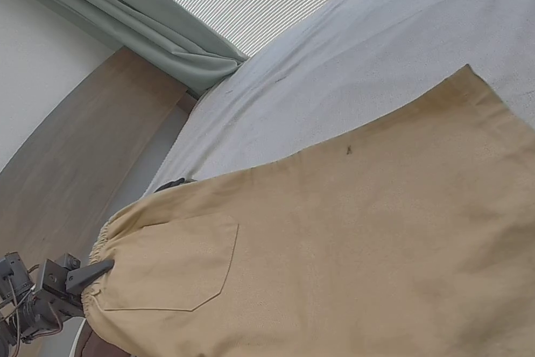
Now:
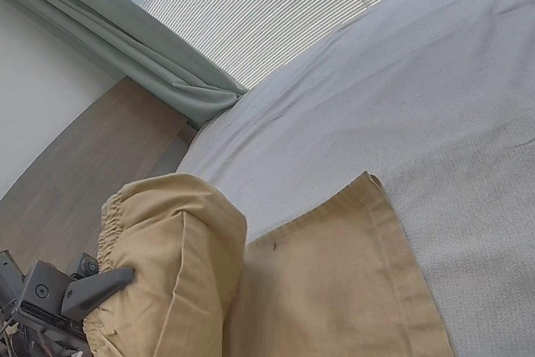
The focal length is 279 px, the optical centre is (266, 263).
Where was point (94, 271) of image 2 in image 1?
moved
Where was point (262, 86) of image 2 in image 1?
[264, 53]
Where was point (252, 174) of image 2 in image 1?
[255, 134]
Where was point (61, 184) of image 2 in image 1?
[60, 156]
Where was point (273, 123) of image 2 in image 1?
[276, 85]
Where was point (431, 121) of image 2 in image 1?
[438, 73]
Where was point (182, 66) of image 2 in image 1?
[181, 34]
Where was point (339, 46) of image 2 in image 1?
[343, 10]
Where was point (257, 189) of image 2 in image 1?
[261, 147]
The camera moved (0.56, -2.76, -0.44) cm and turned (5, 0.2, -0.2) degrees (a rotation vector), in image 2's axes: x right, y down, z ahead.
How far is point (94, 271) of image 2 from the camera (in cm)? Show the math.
In image 1: it moved, so can't triangulate
Depth by eye: about 24.0 cm
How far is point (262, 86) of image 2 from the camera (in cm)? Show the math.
In image 1: (264, 53)
Lens distortion: too large to triangulate
Depth by eye: about 96.5 cm
